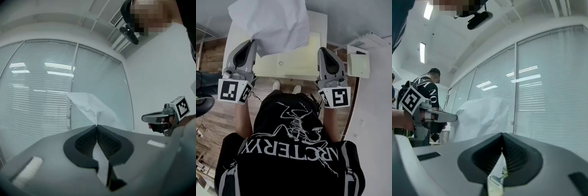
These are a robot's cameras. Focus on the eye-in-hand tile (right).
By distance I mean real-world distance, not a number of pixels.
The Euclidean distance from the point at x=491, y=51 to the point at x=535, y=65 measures 1.2 m.
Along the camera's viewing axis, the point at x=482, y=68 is 1.5 m out.
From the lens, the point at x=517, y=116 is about 0.6 m away.
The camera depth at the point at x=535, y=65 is 0.6 m.
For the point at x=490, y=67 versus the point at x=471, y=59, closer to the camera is the point at x=490, y=67.
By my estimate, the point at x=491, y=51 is 1.5 m from the camera.
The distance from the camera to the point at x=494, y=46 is 1.5 m.
